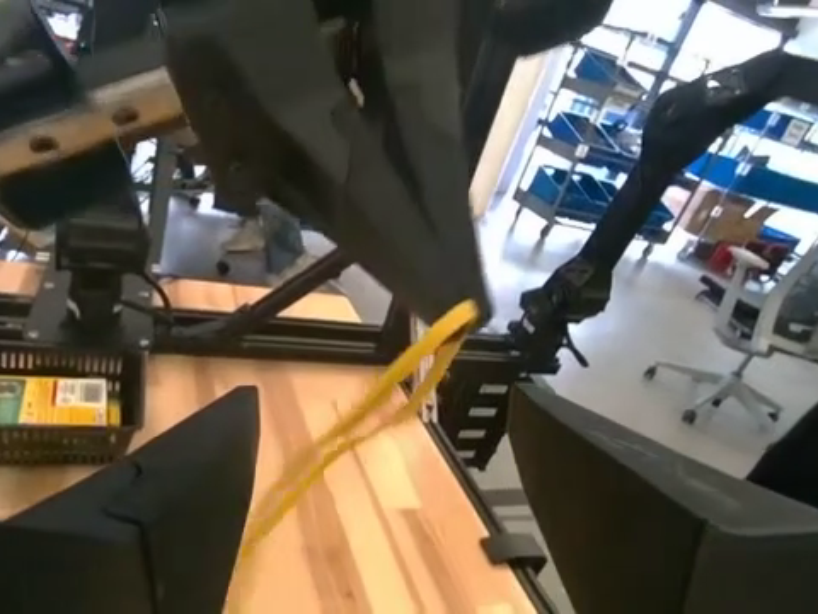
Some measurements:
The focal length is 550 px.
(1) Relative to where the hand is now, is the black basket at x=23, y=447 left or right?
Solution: Left
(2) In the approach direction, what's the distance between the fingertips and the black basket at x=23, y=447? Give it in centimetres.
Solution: Around 26.9 centimetres
